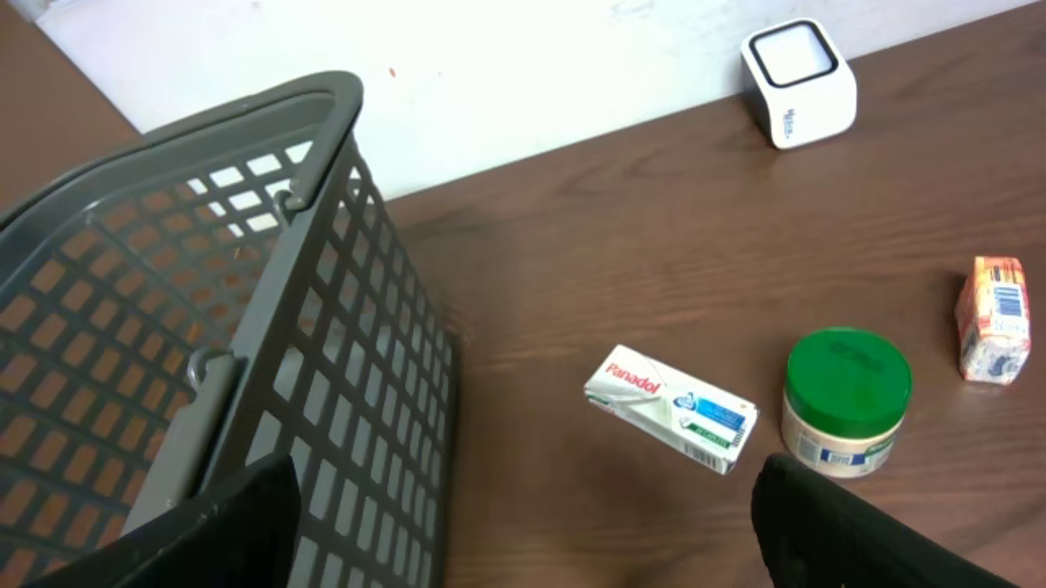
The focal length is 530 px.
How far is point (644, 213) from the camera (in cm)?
58.0
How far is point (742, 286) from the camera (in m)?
0.48
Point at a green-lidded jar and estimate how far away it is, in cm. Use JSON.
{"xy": [847, 384], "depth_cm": 30.6}
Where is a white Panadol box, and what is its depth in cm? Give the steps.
Pixel: (677, 407)
Opposite edges: (598, 369), (745, 442)
Span in the image = √((745 - 598)² + (442 - 369)²) = 164 px
True span ≈ 12.1 cm
Distance from the camera = focal length × true span / span in the image = 530 × 12.1 / 164 = 39.1 cm
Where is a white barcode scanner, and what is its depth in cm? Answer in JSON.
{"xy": [801, 84], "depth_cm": 54.0}
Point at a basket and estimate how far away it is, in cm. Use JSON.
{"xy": [172, 245], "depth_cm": 43.4}
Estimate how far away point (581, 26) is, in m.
0.61
